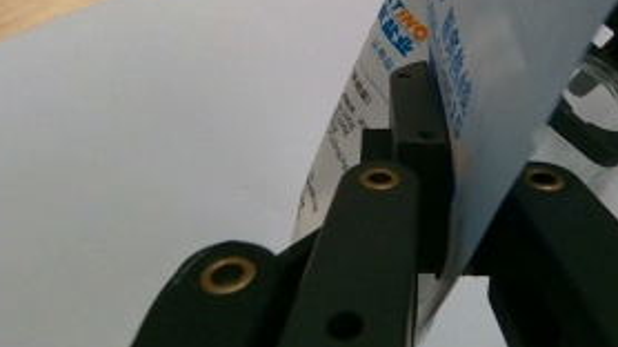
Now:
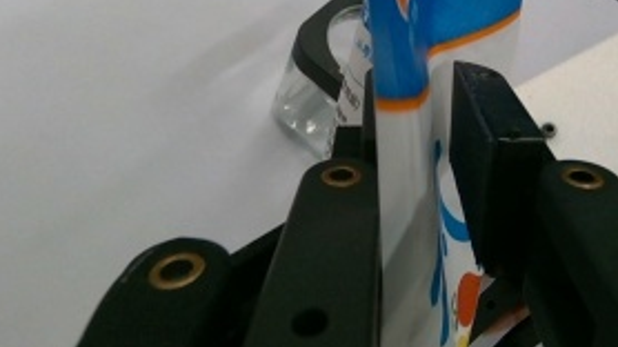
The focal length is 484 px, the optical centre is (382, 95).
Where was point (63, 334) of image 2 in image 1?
hidden
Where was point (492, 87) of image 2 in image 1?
on the gripper
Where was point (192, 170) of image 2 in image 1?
hidden
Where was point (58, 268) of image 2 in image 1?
hidden
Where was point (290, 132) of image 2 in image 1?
hidden
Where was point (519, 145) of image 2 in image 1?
on the gripper
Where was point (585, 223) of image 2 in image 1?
on the gripper
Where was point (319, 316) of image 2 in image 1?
on the gripper
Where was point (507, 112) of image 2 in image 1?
on the gripper
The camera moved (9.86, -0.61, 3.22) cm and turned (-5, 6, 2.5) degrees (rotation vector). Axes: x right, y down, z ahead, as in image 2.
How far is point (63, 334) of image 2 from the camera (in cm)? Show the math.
In image 1: hidden, so can't triangulate
Depth by eye: about 21.5 cm
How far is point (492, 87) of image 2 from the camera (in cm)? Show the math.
In image 1: it moves with the camera, so can't triangulate
Depth by eye: about 9.2 cm
